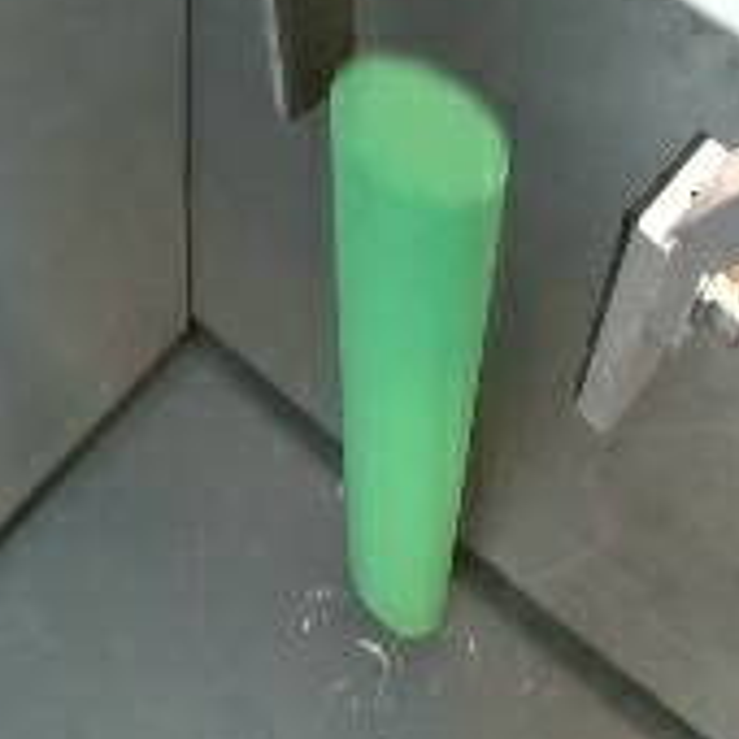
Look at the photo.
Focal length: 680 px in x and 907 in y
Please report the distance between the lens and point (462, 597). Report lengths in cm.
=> 25.1 centimeters
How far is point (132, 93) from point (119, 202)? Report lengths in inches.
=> 1.4 inches
